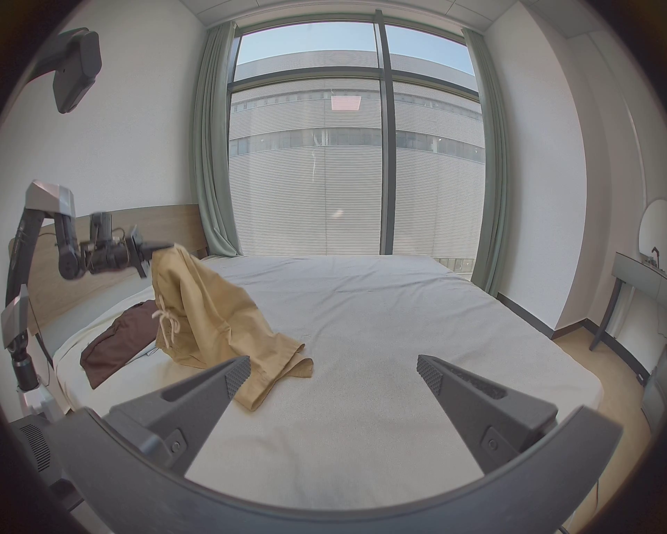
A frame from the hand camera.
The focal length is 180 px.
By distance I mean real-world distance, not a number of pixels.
Quick check: how far is the point at <409, 417> from the point at <393, 412>? -> 0.03 metres
From this vantage point, how far off is the point at <409, 417>? -> 0.27 metres
Please compute the straight-line distance between the point at <325, 234> and the point at <221, 152>. -> 1.13 metres
Kindly provide the distance between the point at <461, 259> and the point at <368, 216>. -> 0.99 metres
Is the distance from the camera to the point at <221, 152> smaller than the distance from the camera to the point at <461, 259>? Answer yes or no. -> yes
